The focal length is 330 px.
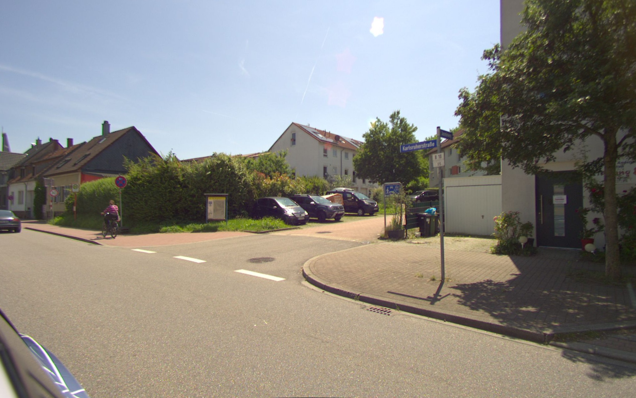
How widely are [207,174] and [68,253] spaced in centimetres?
829

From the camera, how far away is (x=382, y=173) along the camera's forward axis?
41.8 m

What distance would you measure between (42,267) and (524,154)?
11.2 m

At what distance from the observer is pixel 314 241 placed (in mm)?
11891

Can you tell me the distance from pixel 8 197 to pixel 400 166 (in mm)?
50683

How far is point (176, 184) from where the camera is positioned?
17910 mm

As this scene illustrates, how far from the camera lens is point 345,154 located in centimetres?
5395

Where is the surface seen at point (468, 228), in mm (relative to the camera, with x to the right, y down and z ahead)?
(6624, 1245, 14095)

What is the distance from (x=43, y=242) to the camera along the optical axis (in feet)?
48.1

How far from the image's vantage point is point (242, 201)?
69.0 ft

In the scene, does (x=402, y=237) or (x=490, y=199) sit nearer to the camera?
(x=402, y=237)

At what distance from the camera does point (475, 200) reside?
13806 mm

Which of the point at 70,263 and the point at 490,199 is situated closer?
the point at 70,263

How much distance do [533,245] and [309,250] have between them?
240 inches

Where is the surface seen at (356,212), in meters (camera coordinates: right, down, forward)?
(3.25, 1.02, 24.54)

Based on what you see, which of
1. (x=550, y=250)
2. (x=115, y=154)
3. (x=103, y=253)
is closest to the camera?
(x=550, y=250)

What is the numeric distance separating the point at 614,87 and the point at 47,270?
1111 cm

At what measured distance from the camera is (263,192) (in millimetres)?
21619

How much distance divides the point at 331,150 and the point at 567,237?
4293cm

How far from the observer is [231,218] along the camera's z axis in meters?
20.2

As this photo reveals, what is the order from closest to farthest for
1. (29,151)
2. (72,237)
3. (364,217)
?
(72,237) → (364,217) → (29,151)

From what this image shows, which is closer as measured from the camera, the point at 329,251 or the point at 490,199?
the point at 329,251

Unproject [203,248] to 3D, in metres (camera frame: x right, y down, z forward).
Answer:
(-3.76, 1.70, 11.31)
